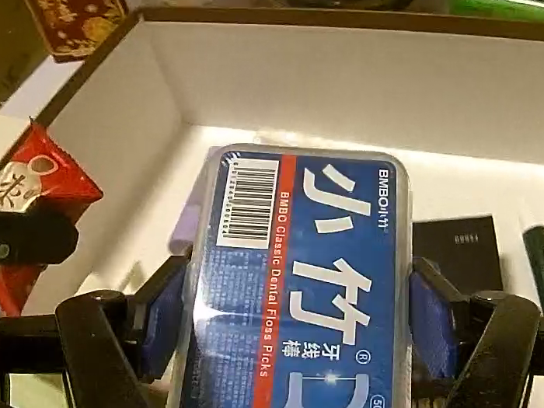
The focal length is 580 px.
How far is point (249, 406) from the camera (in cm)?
10.7
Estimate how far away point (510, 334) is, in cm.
8.1
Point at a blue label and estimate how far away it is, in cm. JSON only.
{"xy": [295, 298], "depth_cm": 12.1}
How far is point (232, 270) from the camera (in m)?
0.125
